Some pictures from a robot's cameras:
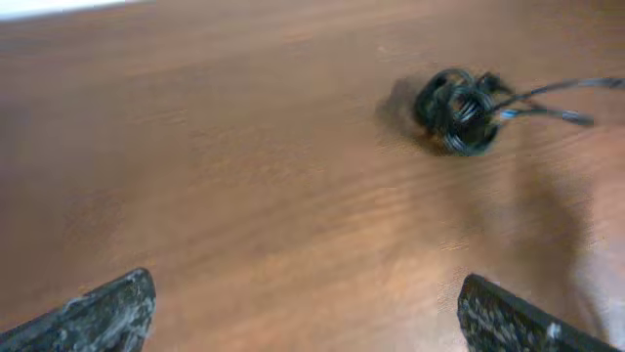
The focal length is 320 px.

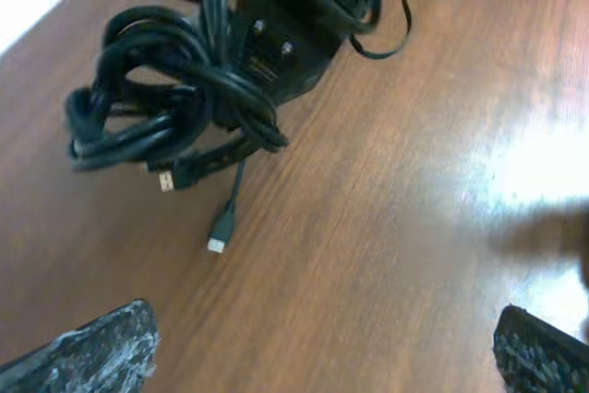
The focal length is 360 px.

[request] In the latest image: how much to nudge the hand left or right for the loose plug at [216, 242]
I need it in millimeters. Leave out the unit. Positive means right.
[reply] -111
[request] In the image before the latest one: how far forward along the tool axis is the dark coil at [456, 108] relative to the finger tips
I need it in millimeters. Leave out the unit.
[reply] 290
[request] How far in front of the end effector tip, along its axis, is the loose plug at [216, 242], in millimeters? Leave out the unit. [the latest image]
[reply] 216
